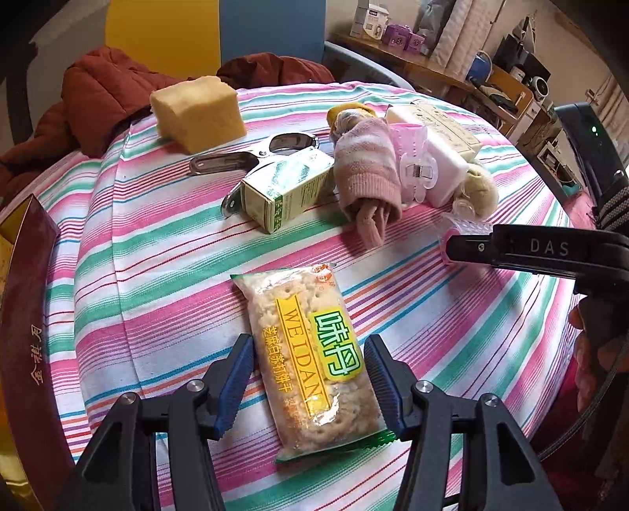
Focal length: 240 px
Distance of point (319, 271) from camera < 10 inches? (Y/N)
Y
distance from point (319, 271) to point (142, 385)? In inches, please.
4.7
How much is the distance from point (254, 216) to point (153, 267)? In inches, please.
3.0
